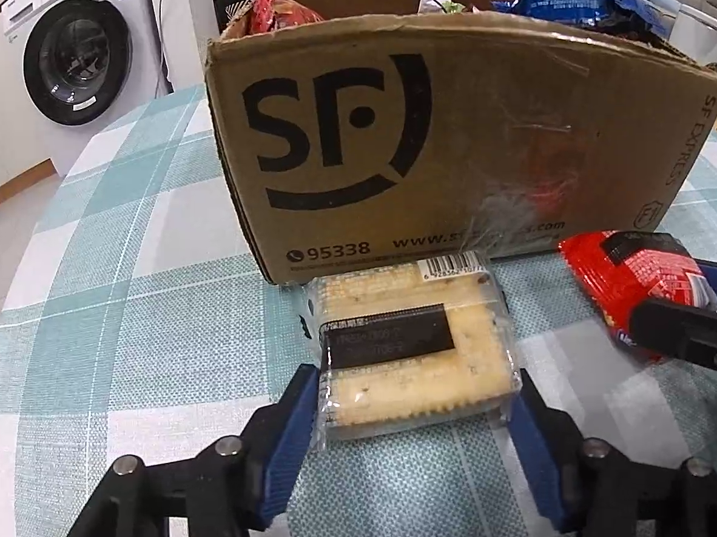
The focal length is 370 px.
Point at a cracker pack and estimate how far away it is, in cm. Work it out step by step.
Position in the image: (414, 349)
Edge pixels: (321, 356), (512, 330)
Span in pixels = √((512 − 321)² + (356 − 330)²) = 193 px
Physical span ≈ 7.1 cm
Distance = focal length × physical span / span in pixels = 370 × 7.1 / 193 = 13.6 cm
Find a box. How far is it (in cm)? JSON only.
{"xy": [452, 152], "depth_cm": 12.5}
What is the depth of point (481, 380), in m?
0.123
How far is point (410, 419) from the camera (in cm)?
12.1
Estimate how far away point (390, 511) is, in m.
0.112
